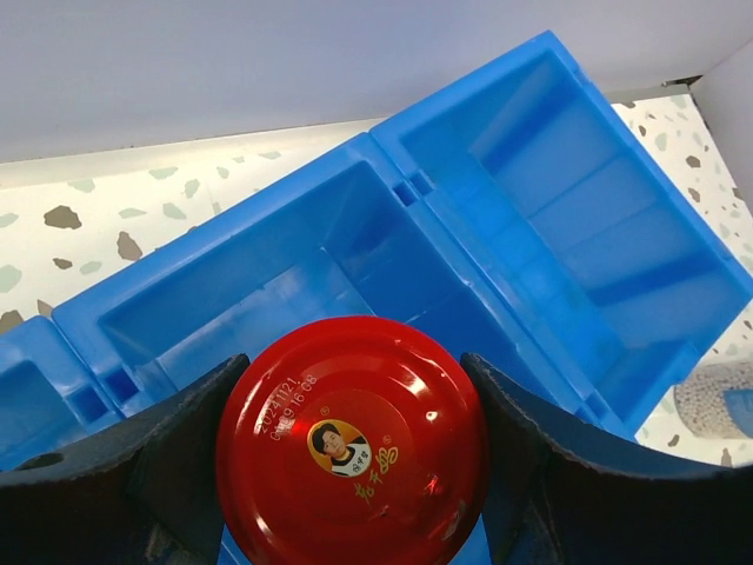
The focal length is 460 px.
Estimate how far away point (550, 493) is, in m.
0.07
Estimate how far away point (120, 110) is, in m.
0.28
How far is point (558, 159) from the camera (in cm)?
31.6
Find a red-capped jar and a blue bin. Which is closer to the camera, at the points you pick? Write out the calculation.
Red-capped jar: at (354, 458), depth ~ 10.4 cm
Blue bin: at (500, 218), depth ~ 36.6 cm
Compare the depths: 10.4 < 36.6
Answer: red-capped jar
